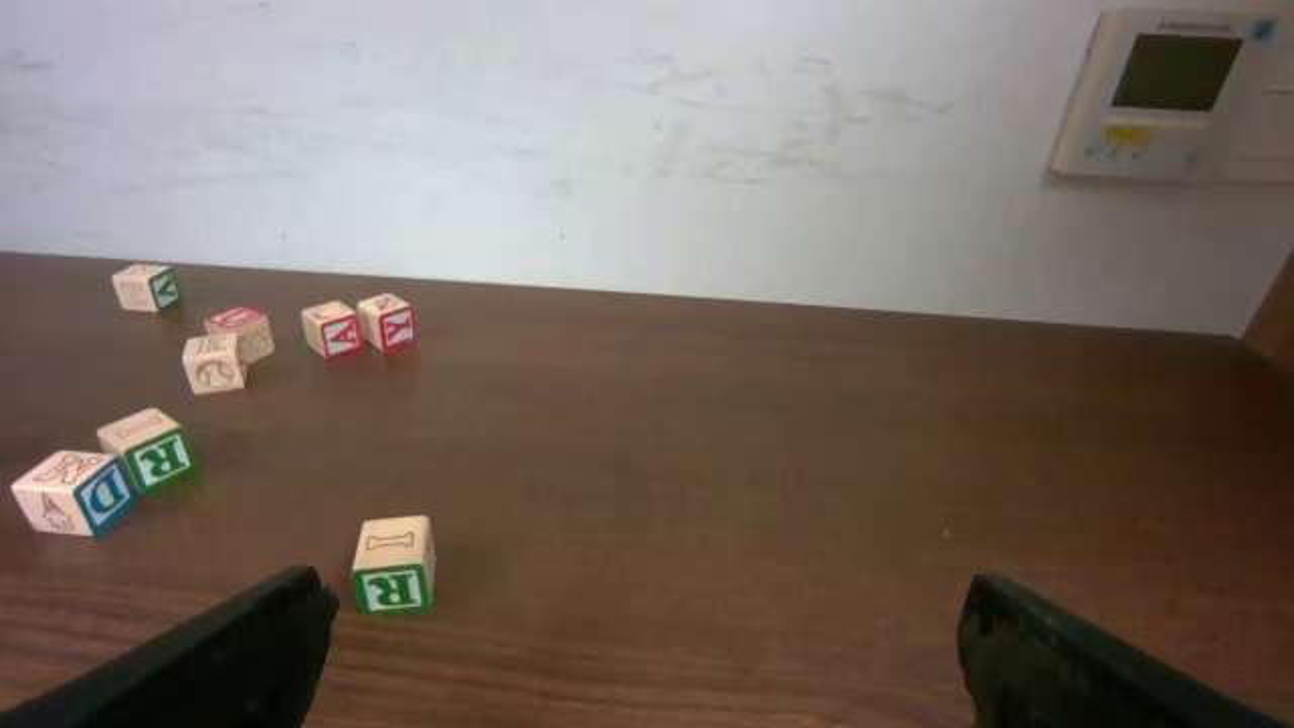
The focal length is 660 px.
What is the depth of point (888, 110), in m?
0.539
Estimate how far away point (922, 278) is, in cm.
60.9
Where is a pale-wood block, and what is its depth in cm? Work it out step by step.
Position in the image: (213, 362)
Opposite edges: (209, 335), (218, 391)
Apparent size = sqrt((218 - 209)^2 + (391 - 335)^2) = 57 px
Real size ≈ 3.8 cm
Distance = focal length * real size / apparent size = 660 * 3.8 / 57 = 44.0 cm
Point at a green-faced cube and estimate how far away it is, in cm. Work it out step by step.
Position in the image: (146, 437)
Opposite edges: (133, 415), (163, 484)
Apparent size = sqrt((163 - 133)^2 + (484 - 415)^2) = 75 px
Real size ≈ 4.1 cm
Distance = focal length * real size / apparent size = 660 * 4.1 / 75 = 36.1 cm
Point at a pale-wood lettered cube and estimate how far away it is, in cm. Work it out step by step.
Position in the image: (393, 569)
Opposite edges: (393, 518), (393, 613)
Apparent size = 613 - 518 = 95 px
Real size ≈ 4.1 cm
Distance = focal length * real size / apparent size = 660 * 4.1 / 95 = 28.5 cm
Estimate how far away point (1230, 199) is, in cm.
55.9
